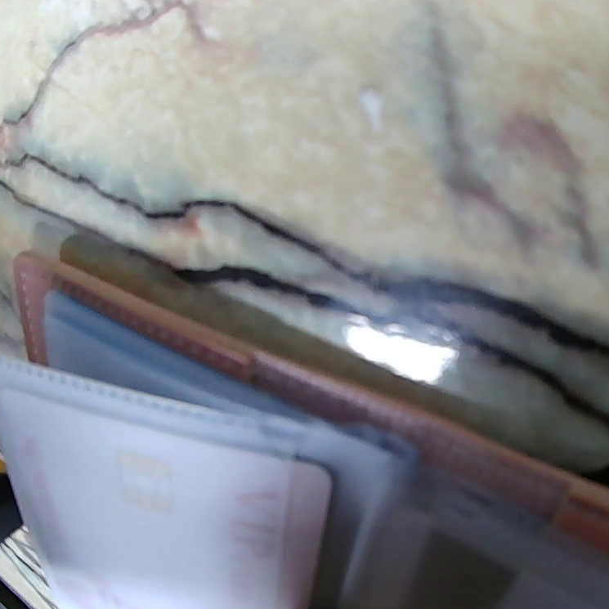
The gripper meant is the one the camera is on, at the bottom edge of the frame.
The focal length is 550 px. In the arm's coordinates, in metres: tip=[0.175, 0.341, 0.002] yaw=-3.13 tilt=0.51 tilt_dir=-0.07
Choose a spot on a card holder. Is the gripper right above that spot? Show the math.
Card holder: at (414, 431)
Spot straight below the gripper: (339, 596)
Gap right in the image ≈ 0.012 m
Gap up in the image ≈ 0.044 m
Image right, in the arm's axes = (cos(yaw), sin(yaw)) = (cos(-3.13), sin(-3.13)) = (-1.000, -0.012)
Image up, in the arm's axes = (-sin(yaw), cos(yaw)) = (0.012, -1.000)
Move = gap right * image right + gap up * image up = 0.012 * (-1.000, -0.012) + 0.044 * (0.012, -1.000) = (-0.011, -0.044) m
Target = tip + move = (0.175, 0.341) + (-0.011, -0.044) = (0.164, 0.297) m
Distance to move = sqrt((-0.011)^2 + (-0.044)^2) = 0.045 m
Lined up (within 0.02 m)? 0.045 >= 0.02, so no
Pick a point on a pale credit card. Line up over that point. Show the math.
Pale credit card: at (176, 512)
Spot straight below the gripper: (339, 596)
Gap right in the image ≈ -0.020 m
Gap up in the image ≈ 0.025 m
Image right, in the arm's axes = (cos(yaw), sin(yaw)) = (cos(-3.13), sin(-3.13)) = (-1.000, -0.012)
Image up, in the arm's axes = (-sin(yaw), cos(yaw)) = (0.012, -1.000)
Move = gap right * image right + gap up * image up = -0.020 * (-1.000, -0.012) + 0.025 * (0.012, -1.000) = (0.020, -0.025) m
Target = tip + move = (0.175, 0.341) + (0.020, -0.025) = (0.195, 0.316) m
Distance to move = sqrt(0.020^2 + (-0.025)^2) = 0.032 m
Lined up already (within 0.02 m)? 0.032 >= 0.02, so no
